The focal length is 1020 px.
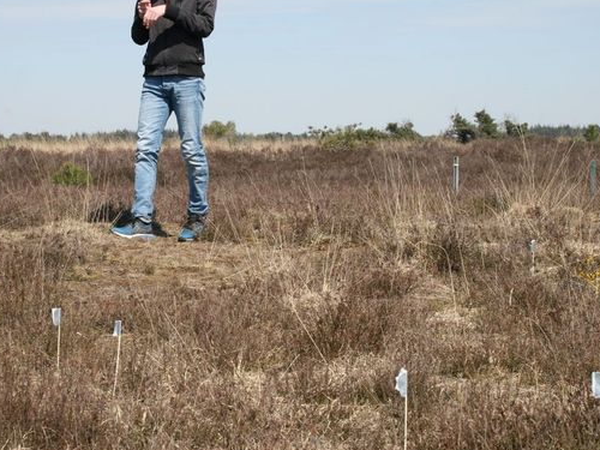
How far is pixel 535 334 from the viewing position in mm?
4552

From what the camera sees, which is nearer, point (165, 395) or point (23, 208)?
point (165, 395)

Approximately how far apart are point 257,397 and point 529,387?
1.08 metres

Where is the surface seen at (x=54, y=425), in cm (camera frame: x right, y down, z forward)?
(-79, 64, 328)

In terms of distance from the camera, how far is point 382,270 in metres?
5.73

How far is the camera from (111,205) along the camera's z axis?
29.9ft

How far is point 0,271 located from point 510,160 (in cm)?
1459

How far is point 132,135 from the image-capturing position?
33181 millimetres

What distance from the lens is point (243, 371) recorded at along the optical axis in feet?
13.5

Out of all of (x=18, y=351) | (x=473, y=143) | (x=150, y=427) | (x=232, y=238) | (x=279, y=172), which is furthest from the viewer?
(x=473, y=143)

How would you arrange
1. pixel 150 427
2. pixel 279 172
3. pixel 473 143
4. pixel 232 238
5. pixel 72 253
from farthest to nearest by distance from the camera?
1. pixel 473 143
2. pixel 279 172
3. pixel 232 238
4. pixel 72 253
5. pixel 150 427

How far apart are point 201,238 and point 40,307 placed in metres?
2.69

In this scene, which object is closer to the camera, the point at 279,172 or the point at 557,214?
the point at 557,214

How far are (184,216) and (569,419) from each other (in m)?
5.65

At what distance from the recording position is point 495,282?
5403 mm

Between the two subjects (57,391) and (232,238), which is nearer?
(57,391)

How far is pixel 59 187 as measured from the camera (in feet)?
34.2

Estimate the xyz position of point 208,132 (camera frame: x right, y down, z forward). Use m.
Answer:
(-2.96, -2.98, 32.76)

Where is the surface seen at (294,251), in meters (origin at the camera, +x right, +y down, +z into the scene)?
(-0.04, 0.18, 7.11)

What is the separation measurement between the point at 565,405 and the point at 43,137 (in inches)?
1103

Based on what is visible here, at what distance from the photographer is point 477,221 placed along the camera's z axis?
8200 mm

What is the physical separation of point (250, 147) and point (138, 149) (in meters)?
17.5

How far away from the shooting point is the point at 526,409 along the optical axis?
351 cm
